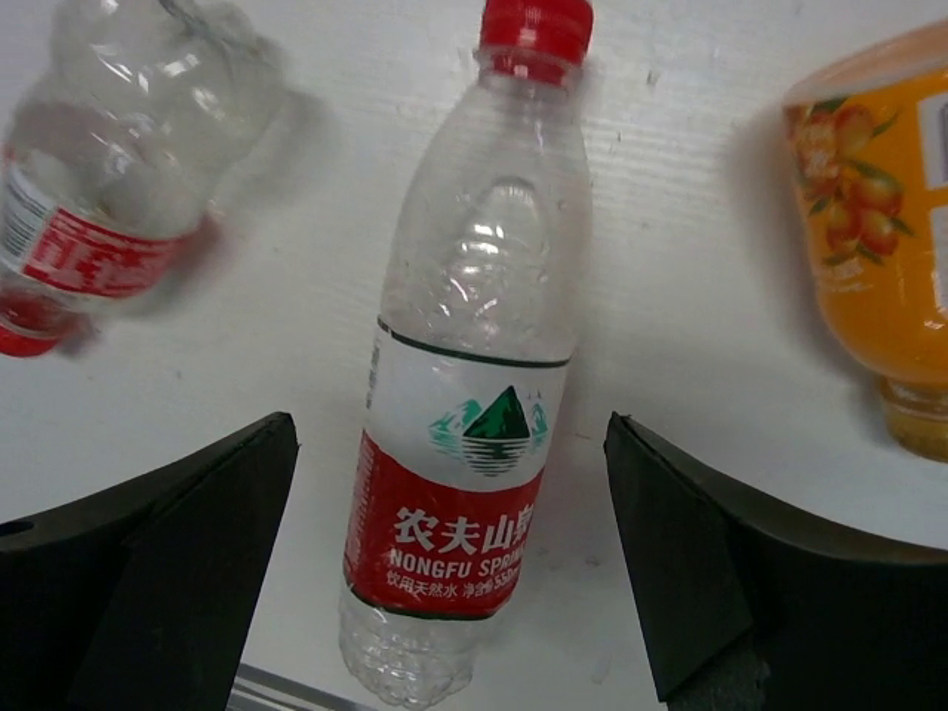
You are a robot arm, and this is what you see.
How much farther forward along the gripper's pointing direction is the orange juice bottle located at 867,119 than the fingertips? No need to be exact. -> About 0.04 metres
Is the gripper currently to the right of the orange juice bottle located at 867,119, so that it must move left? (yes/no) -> No
